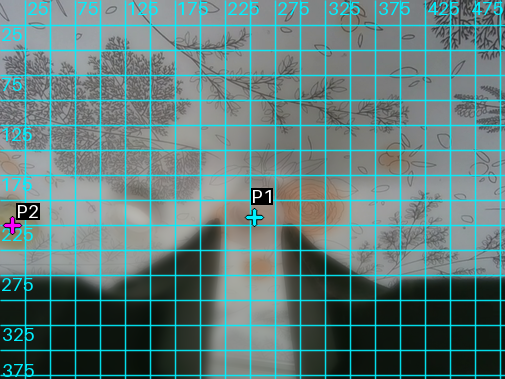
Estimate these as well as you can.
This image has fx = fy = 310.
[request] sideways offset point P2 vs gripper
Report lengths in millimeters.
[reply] Left by 163 mm
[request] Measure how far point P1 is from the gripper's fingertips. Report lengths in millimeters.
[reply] 28 mm
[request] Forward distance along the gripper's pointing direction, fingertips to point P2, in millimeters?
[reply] 33 mm
